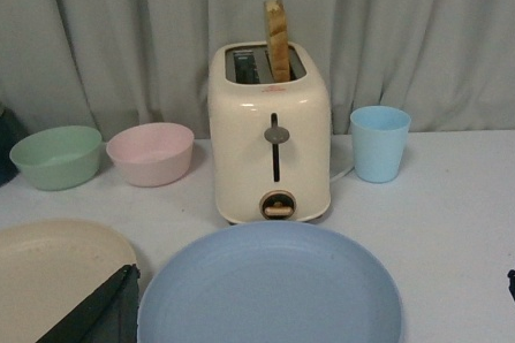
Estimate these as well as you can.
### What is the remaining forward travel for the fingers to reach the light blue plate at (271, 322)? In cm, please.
About 20.5 cm.

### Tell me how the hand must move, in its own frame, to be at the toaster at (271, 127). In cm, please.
0.8 cm to the left, then 12.6 cm down, then 33.6 cm forward.

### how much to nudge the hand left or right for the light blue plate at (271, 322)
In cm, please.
0.8 cm to the left.

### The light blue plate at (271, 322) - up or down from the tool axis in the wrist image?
Down.

